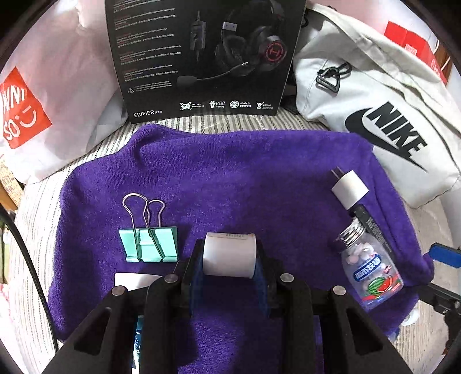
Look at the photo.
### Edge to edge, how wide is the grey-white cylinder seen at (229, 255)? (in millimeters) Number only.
30

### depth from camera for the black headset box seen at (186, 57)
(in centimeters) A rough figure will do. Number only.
14

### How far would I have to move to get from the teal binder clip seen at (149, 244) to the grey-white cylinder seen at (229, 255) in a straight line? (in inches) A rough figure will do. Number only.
2

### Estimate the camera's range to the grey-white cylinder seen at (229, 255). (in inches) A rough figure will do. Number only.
4

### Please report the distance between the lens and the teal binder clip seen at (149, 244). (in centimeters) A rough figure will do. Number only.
11

